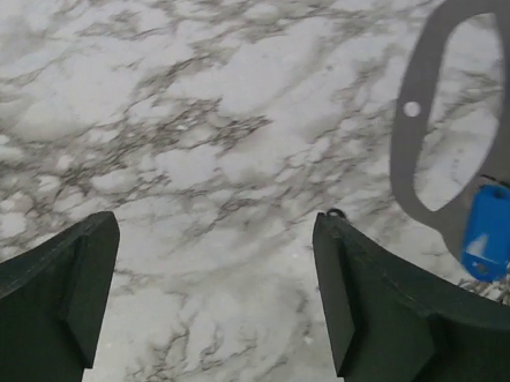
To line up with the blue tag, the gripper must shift right.
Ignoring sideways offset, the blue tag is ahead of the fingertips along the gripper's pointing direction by 37 mm.
